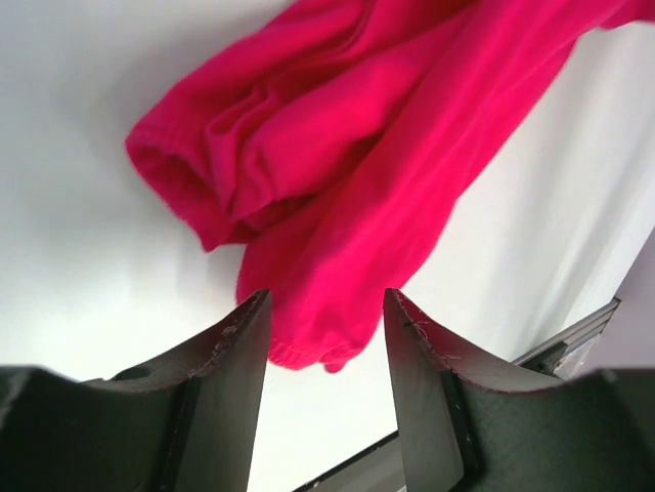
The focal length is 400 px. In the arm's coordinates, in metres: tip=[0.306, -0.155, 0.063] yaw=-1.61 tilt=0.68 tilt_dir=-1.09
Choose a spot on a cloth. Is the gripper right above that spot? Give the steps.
Cloth: pixel (325, 144)
Spot straight below the gripper: (307, 280)
Error right in the picture ≈ 0.015 m
Error up in the picture ≈ 0.050 m
Picture right, in the arm's axes = (cos(yaw), sin(yaw)) = (cos(-1.61), sin(-1.61)) = (-0.039, -0.999)
Picture up, in the arm's axes = (-sin(yaw), cos(yaw)) = (0.999, -0.039)
Move = error right · picture right + error up · picture up = 0.015 · (-0.039, -0.999) + 0.050 · (0.999, -0.039) = (0.049, -0.017) m
Target = tip + move = (0.306, -0.155) + (0.049, -0.017) = (0.355, -0.172) m
Distance to move = √(0.049² + (-0.017)²) = 0.052 m
Lined up (within 0.02 m)? 0.052 ≥ 0.02, so no
